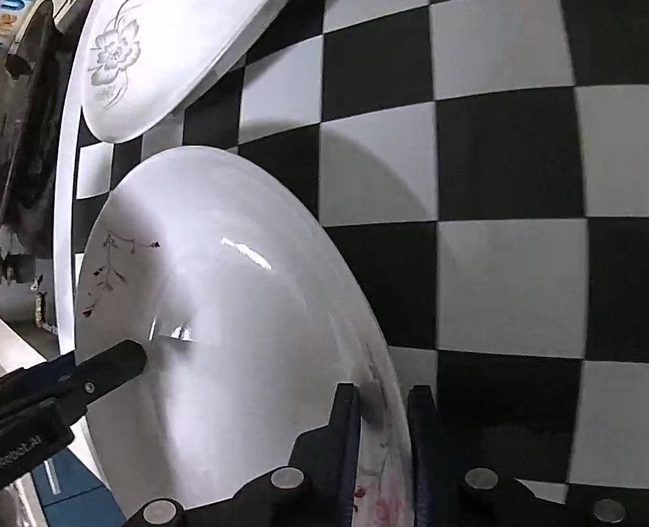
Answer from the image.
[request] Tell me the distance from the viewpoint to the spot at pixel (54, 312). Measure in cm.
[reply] The spot at pixel (54, 312) appears at a camera distance of 30.5 centimetres.
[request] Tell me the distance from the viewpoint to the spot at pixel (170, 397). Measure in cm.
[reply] The spot at pixel (170, 397) appears at a camera distance of 19.2 centimetres.
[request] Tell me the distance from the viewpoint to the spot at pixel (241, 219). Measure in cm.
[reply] The spot at pixel (241, 219) appears at a camera distance of 15.4 centimetres.
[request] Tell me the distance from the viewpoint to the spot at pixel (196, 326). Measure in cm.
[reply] The spot at pixel (196, 326) appears at a camera distance of 17.8 centimetres.
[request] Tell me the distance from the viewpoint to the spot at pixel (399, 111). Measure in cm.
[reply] The spot at pixel (399, 111) appears at a camera distance of 12.4 centimetres.
